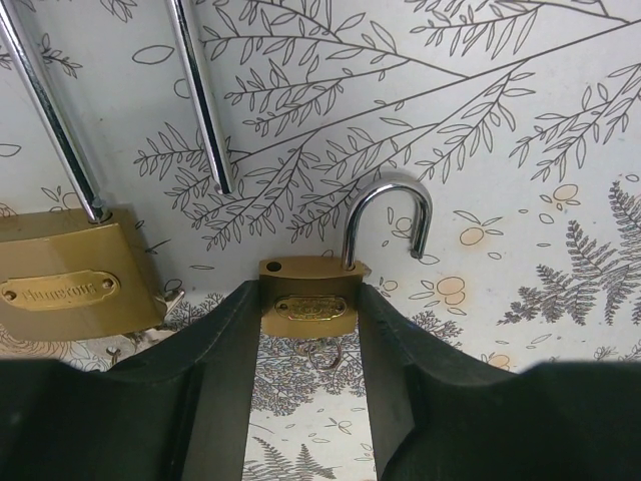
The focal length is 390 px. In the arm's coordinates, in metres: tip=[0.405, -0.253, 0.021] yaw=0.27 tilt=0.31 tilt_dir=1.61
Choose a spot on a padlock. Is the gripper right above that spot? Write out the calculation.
Padlock: at (307, 291)
Going straight down, the gripper lands at: (309, 291)
Error right in the image ≈ -0.001 m
Error up in the image ≈ 0.010 m
Image right, in the arm's axes = (cos(yaw), sin(yaw)) = (cos(0.27), sin(0.27)) = (0.964, 0.267)
Image up, in the arm's axes = (-sin(yaw), cos(yaw)) = (-0.267, 0.964)
Move = error right * image right + error up * image up = -0.001 * (0.964, 0.267) + 0.010 * (-0.267, 0.964) = (-0.004, 0.009) m
Goal = tip + move = (0.405, -0.253) + (-0.004, 0.009) = (0.401, -0.244) m
Length of the move = sqrt((-0.004)^2 + 0.009^2) = 0.010 m
Lined up (within 0.02 m)? 0.010 < 0.02, so yes
